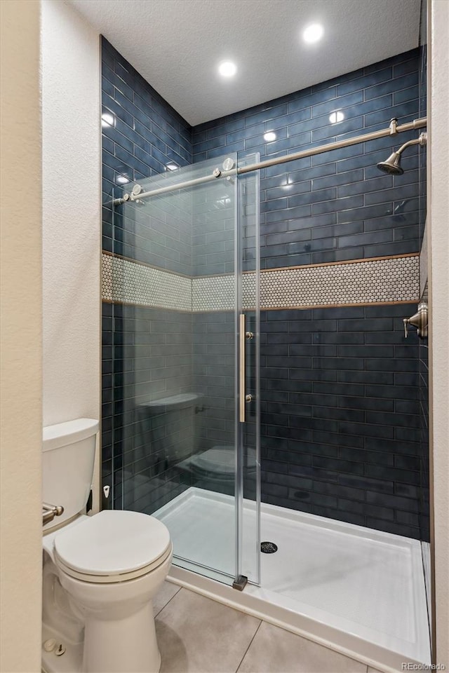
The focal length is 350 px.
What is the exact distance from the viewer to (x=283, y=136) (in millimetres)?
2414

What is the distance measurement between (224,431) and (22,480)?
1.21 meters

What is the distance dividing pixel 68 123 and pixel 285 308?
1.63 meters

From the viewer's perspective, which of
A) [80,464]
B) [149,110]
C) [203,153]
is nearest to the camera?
[80,464]

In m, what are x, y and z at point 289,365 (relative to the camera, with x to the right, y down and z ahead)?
(0.45, 0.20, 2.38)

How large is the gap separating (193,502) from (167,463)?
0.26m

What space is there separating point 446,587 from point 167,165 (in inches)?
104

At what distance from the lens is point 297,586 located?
1.69 meters

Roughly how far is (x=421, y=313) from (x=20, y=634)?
1.29 meters

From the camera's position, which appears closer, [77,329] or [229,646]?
[229,646]

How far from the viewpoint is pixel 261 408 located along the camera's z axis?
8.10 ft

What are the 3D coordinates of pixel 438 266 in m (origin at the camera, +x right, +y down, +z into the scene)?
(0.53, -0.17, 0.85)

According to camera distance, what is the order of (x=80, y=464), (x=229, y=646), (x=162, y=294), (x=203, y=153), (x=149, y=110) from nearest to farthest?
(x=229, y=646), (x=80, y=464), (x=162, y=294), (x=149, y=110), (x=203, y=153)

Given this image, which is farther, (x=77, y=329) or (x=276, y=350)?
(x=276, y=350)

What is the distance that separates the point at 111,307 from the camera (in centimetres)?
203

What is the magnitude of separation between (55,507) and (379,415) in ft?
6.31

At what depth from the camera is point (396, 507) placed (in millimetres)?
2062

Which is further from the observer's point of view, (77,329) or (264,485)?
(264,485)

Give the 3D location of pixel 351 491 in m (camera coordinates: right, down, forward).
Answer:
(0.80, 0.98, 2.19)

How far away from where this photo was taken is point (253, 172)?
1.62m

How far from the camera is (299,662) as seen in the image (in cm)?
129

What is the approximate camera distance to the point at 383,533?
2078mm

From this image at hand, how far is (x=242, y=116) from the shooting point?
257 cm
